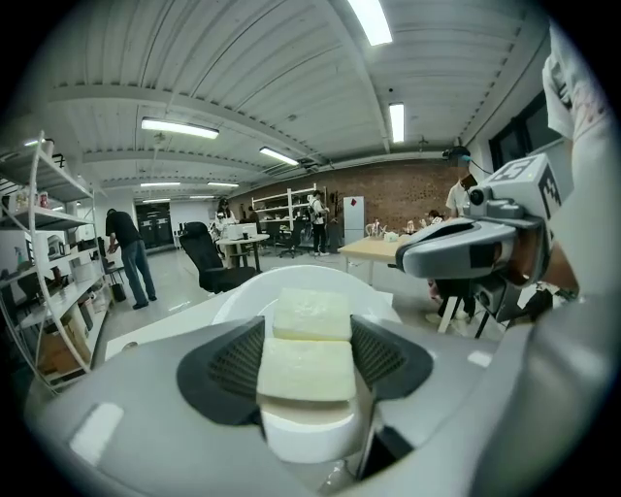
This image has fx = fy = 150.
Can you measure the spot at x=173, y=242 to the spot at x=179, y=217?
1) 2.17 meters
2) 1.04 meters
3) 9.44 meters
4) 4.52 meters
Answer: 2
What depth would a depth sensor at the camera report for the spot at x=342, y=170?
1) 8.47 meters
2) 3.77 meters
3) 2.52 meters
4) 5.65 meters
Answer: 2
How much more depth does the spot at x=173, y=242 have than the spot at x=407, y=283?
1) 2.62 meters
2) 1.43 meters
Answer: 1
